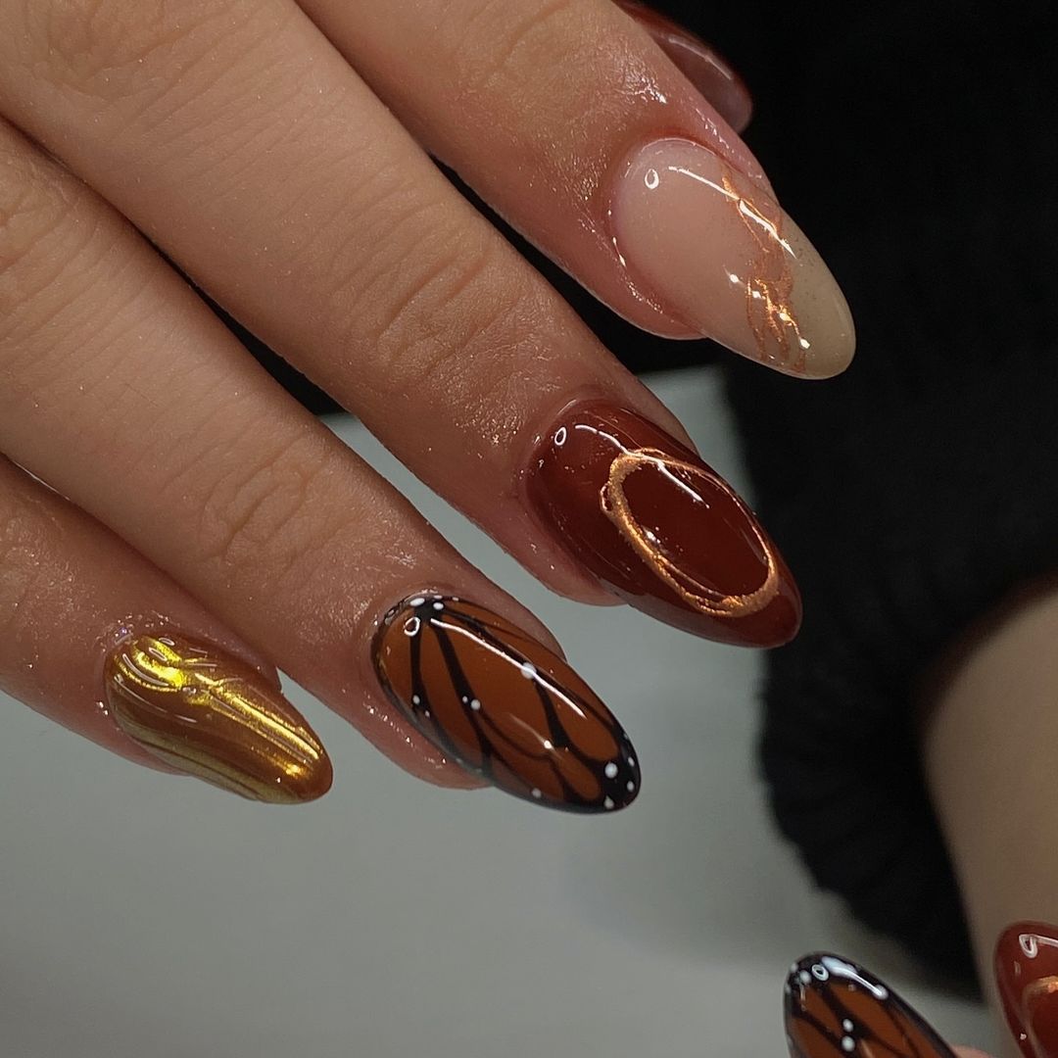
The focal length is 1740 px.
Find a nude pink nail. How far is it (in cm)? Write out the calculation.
Position in the image: (728, 260)
Opposite edges: (624, 164), (844, 367)
Size in pixels = √((844 − 624)² + (367 − 164)²) = 299 px
Actual size ≈ 2.1 cm
Depth = focal length × actual size / size in pixels = 1740 × 2.1 / 299 = 12.2 cm
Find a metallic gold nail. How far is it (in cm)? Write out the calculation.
Position in the image: (215, 719)
Opposite edges: (109, 656), (329, 788)
Size in pixels = √((329 − 109)² + (788 − 656)²) = 257 px
Actual size ≈ 1.9 cm
Depth = focal length × actual size / size in pixels = 1740 × 1.9 / 257 = 12.9 cm
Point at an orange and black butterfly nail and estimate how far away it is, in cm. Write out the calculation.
Position in the image: (504, 704)
Opposite edges: (385, 618), (633, 800)
Size in pixels = √((633 − 385)² + (800 − 618)²) = 308 px
Actual size ≈ 2.1 cm
Depth = focal length × actual size / size in pixels = 1740 × 2.1 / 308 = 11.9 cm
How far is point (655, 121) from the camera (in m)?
0.12
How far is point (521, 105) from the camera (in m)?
0.13
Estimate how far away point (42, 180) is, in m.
0.13
